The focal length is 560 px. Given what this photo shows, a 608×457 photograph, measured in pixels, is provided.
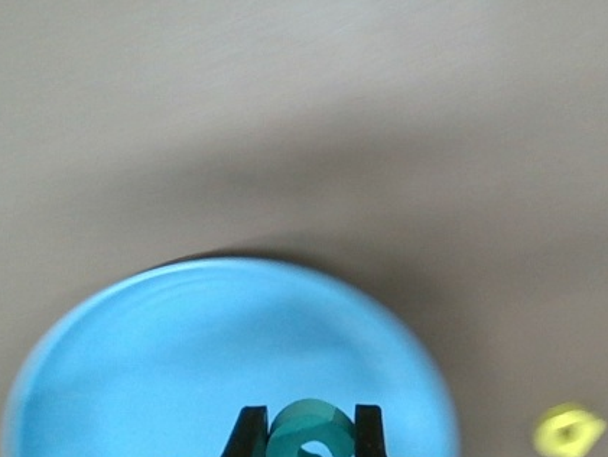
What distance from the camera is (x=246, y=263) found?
235mm

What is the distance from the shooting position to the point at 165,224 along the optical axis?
0.255 m

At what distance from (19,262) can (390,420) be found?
18.6 centimetres

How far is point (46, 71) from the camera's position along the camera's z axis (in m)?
0.240

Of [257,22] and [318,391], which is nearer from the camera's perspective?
[257,22]

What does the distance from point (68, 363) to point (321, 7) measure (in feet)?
0.626

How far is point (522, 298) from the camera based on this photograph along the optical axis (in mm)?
258

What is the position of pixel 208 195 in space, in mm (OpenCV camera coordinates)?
(-42, -14, 251)

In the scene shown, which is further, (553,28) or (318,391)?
(318,391)

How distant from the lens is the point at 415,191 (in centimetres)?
24.7

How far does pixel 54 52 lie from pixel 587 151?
23.3 cm

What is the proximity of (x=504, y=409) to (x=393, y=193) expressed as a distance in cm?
12.4

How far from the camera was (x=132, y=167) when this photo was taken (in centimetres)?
24.9

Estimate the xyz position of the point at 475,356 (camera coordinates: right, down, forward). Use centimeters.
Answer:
(8.3, 6.2, 26.5)

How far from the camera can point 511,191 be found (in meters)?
0.246

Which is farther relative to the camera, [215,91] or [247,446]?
[215,91]

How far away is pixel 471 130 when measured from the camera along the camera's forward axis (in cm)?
24.0

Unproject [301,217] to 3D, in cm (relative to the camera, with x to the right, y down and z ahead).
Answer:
(-0.1, -0.5, 25.2)

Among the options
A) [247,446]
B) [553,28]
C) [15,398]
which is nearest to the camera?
[247,446]

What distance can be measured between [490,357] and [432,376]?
1.16 inches

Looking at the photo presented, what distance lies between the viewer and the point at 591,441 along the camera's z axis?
274mm

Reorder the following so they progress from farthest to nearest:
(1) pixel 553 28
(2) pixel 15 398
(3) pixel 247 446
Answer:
1. (2) pixel 15 398
2. (1) pixel 553 28
3. (3) pixel 247 446

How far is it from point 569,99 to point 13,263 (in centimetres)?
25.8
